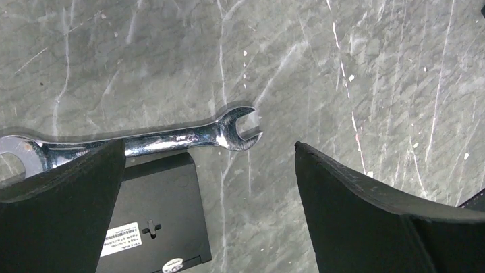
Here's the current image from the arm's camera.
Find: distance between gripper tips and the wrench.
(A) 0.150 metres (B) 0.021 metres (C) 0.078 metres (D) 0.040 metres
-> (A)
